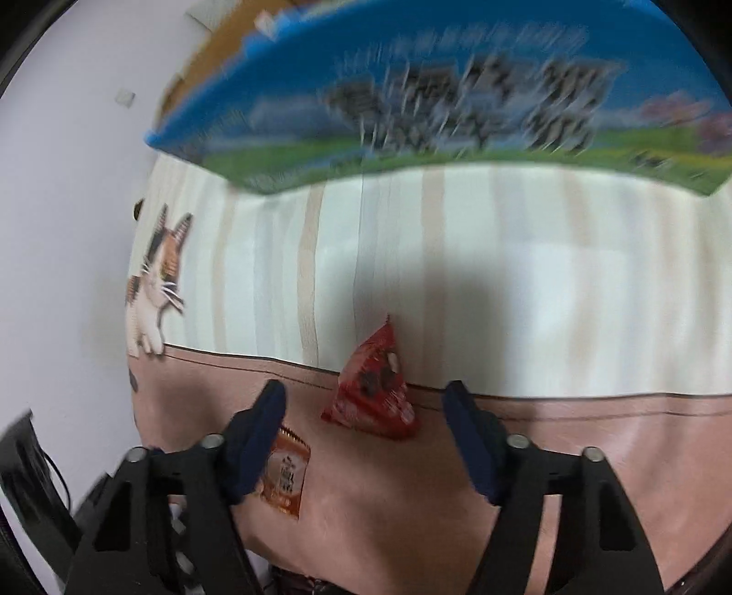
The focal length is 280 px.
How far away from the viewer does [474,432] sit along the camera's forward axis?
0.080 m

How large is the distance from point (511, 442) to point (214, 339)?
24.4cm

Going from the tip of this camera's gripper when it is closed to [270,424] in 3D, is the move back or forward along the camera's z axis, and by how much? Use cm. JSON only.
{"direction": "back", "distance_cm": 3.8}

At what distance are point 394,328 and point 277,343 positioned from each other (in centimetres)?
9.3

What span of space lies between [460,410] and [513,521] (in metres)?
0.051

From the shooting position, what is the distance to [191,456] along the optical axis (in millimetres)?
63

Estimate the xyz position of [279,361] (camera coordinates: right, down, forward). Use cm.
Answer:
(-6.9, 4.1, 19.6)

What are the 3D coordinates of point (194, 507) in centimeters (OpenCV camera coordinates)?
(-4.5, 5.1, 4.5)

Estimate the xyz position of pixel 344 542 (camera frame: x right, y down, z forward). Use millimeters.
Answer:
(-23, 206, 173)

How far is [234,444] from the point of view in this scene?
7.3cm

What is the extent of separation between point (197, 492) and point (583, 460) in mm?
119

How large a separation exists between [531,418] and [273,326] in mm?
186

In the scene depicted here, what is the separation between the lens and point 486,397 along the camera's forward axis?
13.9 cm

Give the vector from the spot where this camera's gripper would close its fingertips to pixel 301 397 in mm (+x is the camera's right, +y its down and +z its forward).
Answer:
(-52, 30, 60)

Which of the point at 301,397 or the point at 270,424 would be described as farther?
the point at 301,397

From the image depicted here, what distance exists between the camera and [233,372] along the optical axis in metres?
0.217

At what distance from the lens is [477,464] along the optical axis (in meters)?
0.073

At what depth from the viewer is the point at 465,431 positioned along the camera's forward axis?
8.5cm

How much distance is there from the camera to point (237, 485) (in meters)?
0.061

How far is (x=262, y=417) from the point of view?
0.087 meters

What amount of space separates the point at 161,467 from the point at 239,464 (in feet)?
0.099
